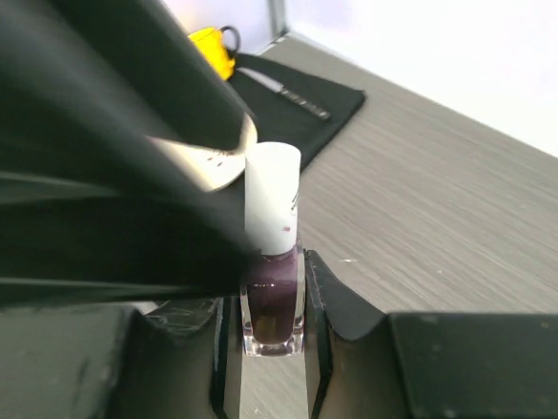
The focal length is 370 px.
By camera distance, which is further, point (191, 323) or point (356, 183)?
point (356, 183)

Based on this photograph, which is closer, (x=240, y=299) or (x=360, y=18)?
(x=240, y=299)

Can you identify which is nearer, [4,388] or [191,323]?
[4,388]

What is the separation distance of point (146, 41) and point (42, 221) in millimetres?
63

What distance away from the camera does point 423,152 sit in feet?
1.84

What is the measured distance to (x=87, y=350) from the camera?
32 mm

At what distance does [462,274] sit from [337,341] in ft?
1.44

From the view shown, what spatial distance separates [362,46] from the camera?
2.331 feet

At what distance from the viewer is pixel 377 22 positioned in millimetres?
653

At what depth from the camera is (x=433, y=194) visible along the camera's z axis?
514 mm

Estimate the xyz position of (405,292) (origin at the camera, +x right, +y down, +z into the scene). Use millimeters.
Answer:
(150, 99, 439)

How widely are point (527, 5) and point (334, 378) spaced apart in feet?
1.93

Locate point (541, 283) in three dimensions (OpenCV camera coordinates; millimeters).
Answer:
(305, 86, 425)

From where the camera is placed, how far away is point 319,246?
488 mm

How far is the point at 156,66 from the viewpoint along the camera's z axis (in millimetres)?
106

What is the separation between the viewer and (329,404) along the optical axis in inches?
2.79

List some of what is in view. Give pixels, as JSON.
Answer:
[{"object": "small dark purple glass bottle", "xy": [271, 297]}]

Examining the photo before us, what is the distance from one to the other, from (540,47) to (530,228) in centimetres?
24.3
